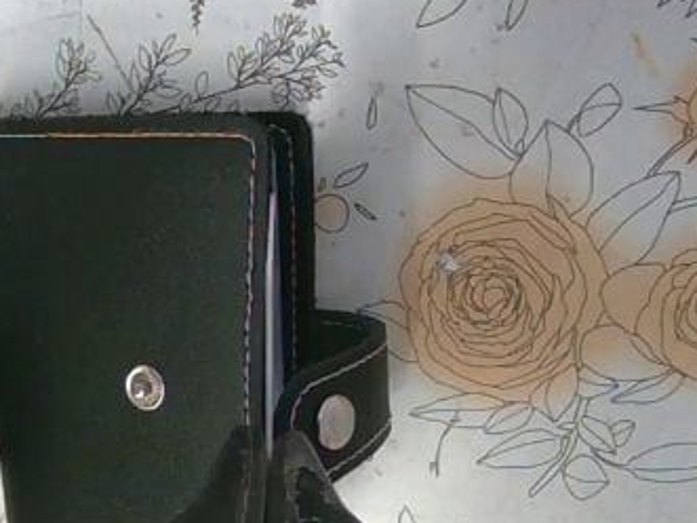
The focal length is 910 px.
[request] camera to the point at (121, 458) distance pls
[A] 85 mm
[B] 181 mm
[reply] [B]
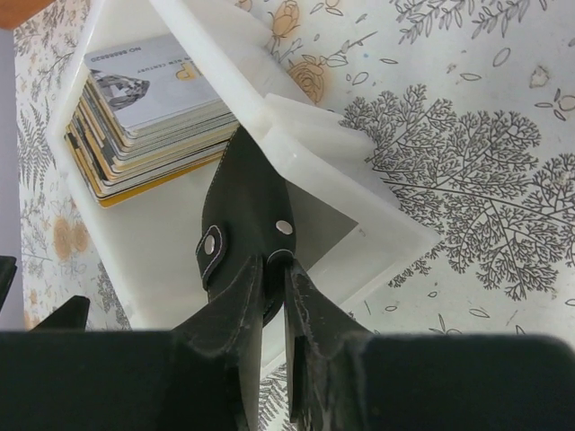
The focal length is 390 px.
[request] camera to the point at (540, 63) distance pls
[A] 90 mm
[B] 231 mm
[C] 371 mm
[D] 145 mm
[reply] [D]
